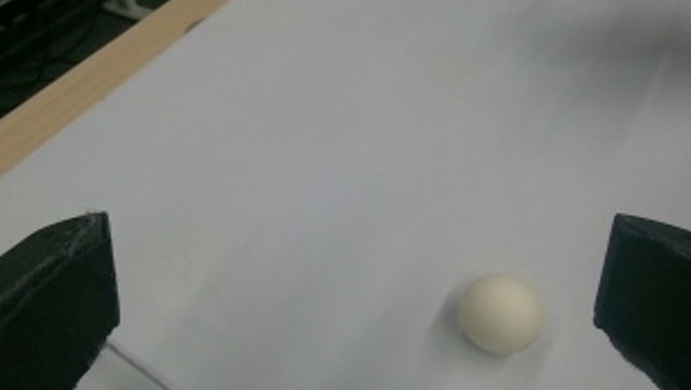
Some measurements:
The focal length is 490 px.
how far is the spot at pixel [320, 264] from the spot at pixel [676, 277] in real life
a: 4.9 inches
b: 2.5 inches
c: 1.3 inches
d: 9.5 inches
d
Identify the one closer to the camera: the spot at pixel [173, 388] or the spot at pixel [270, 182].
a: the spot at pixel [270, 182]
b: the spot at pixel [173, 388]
b
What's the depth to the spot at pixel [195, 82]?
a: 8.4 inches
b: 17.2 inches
b
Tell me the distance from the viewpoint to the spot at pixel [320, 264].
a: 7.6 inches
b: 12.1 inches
b
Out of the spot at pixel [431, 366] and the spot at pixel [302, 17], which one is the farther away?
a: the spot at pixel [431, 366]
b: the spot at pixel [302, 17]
b
